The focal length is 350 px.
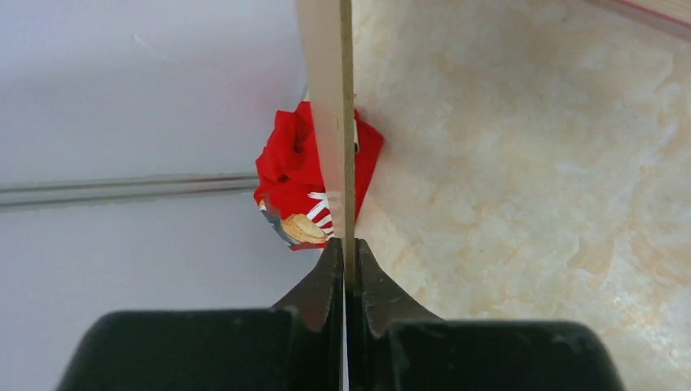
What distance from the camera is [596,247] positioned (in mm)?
287

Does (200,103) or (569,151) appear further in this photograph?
(200,103)

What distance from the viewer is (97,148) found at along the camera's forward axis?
53.6cm

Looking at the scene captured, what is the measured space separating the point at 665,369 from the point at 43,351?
61.0 cm

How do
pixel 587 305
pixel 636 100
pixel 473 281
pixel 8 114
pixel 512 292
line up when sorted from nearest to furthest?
pixel 636 100, pixel 587 305, pixel 512 292, pixel 473 281, pixel 8 114

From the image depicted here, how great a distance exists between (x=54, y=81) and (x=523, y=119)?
556mm

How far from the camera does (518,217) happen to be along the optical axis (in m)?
0.34

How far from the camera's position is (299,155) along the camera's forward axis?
0.50 metres

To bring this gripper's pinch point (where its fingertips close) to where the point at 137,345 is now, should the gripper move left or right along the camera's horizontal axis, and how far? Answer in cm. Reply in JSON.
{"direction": "left", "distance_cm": 1.9}

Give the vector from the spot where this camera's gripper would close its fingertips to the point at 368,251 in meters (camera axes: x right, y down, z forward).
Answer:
(0.006, 0.000, -0.028)

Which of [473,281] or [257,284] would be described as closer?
[473,281]

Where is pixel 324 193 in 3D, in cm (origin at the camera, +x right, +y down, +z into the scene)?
(-3.5, -0.3, 46.8)

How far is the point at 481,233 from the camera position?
1.212 ft

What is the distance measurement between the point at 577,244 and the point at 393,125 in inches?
9.84

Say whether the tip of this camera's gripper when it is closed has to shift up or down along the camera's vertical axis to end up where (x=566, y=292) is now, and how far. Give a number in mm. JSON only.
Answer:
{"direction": "down", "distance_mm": 66}

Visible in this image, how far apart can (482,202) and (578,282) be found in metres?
0.11

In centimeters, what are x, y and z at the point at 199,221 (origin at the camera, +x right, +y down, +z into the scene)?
(-27.1, 4.7, 62.4)

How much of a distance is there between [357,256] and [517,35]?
310 mm

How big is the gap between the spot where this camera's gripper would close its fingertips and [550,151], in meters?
0.25

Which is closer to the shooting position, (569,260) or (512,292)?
(569,260)

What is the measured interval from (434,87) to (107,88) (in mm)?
439

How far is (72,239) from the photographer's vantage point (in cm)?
50.6

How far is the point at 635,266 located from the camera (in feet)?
0.88

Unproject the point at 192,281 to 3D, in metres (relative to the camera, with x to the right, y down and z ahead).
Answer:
(-0.245, 0.132, 0.541)

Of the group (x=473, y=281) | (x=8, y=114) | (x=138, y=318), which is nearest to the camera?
(x=138, y=318)

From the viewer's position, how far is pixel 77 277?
0.47 metres

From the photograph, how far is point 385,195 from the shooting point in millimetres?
478
